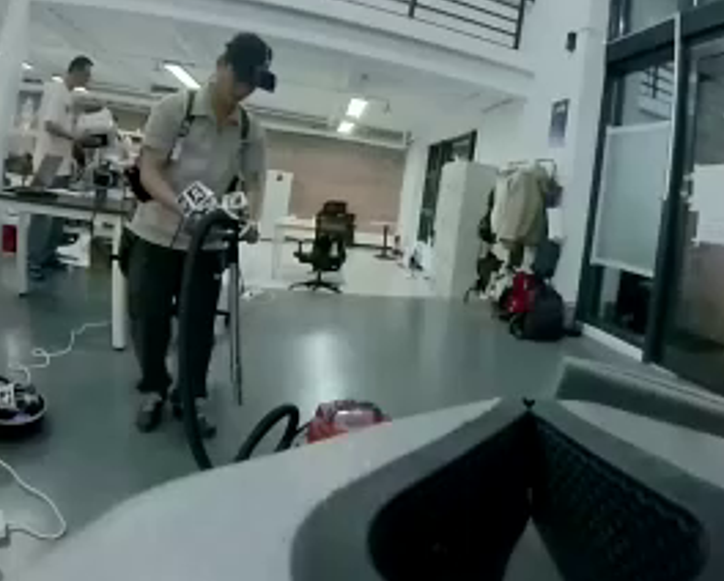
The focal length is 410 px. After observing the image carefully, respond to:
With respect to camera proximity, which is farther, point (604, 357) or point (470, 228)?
point (470, 228)

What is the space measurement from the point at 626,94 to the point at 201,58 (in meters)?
5.142

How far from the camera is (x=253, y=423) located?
187.5cm

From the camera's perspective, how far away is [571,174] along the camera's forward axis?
318.4 centimetres

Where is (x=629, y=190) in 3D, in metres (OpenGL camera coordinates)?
(2.163, 0.779, -2.839)

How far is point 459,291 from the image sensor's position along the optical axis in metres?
4.676

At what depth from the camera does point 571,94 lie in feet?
10.235

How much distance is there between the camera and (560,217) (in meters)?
3.067

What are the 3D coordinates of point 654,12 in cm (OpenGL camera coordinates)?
(237.9, 240.2, -240.6)

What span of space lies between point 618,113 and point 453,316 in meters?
2.475

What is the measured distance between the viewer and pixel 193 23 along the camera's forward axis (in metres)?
3.572

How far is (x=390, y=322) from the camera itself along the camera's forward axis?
3578 mm

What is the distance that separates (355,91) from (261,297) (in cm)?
324.4

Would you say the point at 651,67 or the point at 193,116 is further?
the point at 651,67

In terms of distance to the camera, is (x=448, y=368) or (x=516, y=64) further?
(x=516, y=64)

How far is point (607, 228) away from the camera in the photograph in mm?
3149

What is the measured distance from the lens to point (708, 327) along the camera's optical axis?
2.095 metres

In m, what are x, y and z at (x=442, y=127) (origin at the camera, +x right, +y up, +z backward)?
(1.147, 2.506, -6.013)

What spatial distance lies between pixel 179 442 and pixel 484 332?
2435 mm

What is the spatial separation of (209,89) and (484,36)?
3746 mm

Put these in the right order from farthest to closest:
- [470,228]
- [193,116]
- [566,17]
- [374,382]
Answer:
[470,228], [566,17], [374,382], [193,116]

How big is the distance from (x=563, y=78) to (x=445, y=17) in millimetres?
1565

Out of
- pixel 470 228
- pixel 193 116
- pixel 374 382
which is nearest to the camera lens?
pixel 193 116
